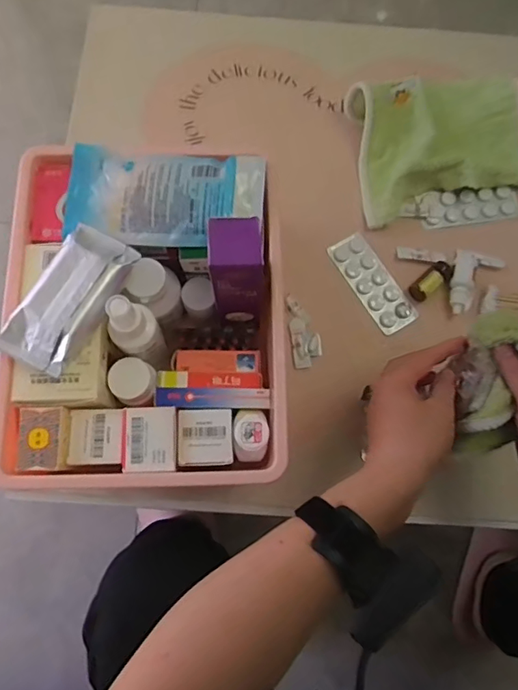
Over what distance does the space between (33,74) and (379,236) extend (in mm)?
861

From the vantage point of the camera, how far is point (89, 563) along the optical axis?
30.91 inches

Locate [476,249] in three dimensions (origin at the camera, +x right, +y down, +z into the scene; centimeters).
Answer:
(24.6, -10.8, 56.5)

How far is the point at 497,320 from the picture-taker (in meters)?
0.40

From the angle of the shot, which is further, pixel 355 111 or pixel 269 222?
pixel 355 111

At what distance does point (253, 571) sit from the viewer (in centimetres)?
32.2

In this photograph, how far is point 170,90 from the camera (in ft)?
2.03

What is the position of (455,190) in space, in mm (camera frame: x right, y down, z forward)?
(229, -179, 583)

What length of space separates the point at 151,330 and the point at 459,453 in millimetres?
274

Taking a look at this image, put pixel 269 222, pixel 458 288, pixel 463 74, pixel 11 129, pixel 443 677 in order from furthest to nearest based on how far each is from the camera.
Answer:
1. pixel 11 129
2. pixel 443 677
3. pixel 463 74
4. pixel 458 288
5. pixel 269 222

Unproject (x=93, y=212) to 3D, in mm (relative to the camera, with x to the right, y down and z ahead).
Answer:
(-151, -120, 456)

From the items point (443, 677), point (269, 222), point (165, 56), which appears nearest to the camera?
point (269, 222)

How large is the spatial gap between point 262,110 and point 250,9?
66.3cm

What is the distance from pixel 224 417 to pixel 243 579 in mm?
142

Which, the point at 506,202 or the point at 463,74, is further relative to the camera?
the point at 463,74

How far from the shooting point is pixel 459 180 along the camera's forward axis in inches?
22.68

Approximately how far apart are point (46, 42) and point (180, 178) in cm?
86.6

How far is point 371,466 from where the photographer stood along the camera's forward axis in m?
0.35

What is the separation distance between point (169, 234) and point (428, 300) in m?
0.28

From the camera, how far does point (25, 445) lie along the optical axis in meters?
0.41

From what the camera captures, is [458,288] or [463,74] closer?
[458,288]

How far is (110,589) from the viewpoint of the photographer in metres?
0.39

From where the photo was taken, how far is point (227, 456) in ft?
1.38
